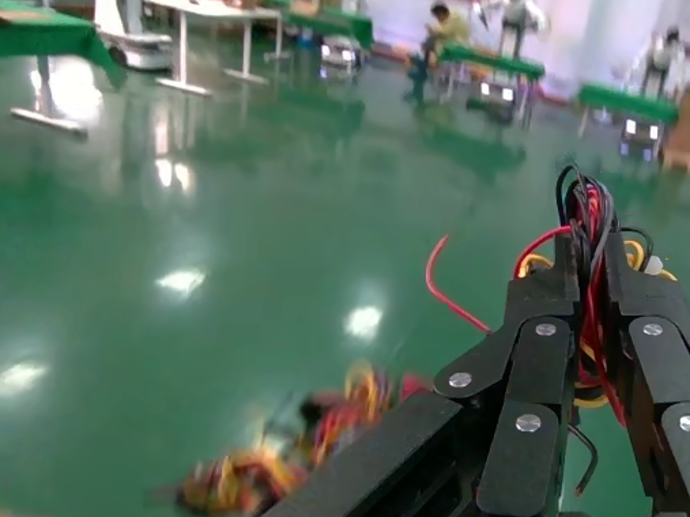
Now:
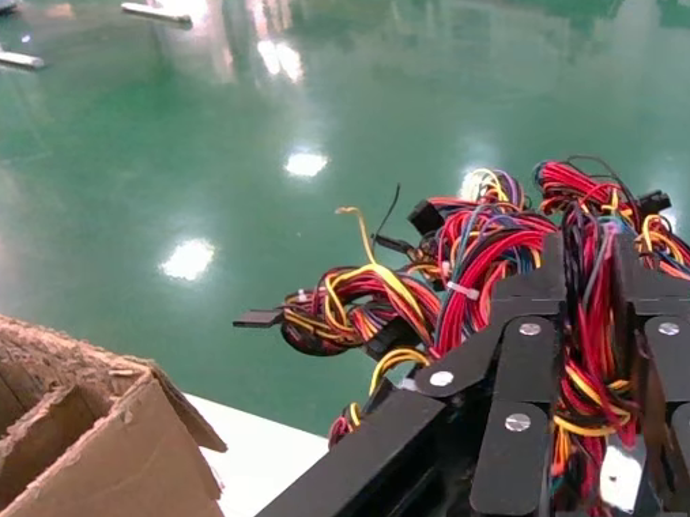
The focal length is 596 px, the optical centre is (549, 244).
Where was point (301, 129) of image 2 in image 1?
[183, 246]
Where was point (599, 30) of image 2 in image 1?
[501, 182]
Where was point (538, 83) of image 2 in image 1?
[435, 228]
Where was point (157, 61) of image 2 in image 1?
[42, 163]
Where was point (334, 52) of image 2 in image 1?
[235, 174]
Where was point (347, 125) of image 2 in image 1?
[238, 251]
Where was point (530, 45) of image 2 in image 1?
[432, 191]
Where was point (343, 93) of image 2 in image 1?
[240, 217]
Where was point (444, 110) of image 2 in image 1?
[340, 245]
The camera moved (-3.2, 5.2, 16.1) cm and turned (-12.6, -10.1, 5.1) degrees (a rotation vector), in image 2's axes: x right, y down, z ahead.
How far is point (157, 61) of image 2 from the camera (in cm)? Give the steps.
Match in image 1: (42, 163)
Lens distortion: too large to triangulate
Depth ≈ 279.0 cm
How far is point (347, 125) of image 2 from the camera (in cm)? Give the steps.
Match in image 1: (238, 251)
Lens distortion: small
With the camera's turn undone = (238, 251) rotated by (12.6, 10.1, -5.1) degrees = (354, 144)
Disparity in y = 144 − 125 = 19 px
Pixels from centre = 144 − 244 = -100 px
Depth = (focal length × move down − pixels from centre × move ahead) / disparity = (596 × 5.2 − (-100) × 16.1) / 19 = (3099.2 − (-1610)) / 19 = 4709.2 / 19 = 247.9 cm
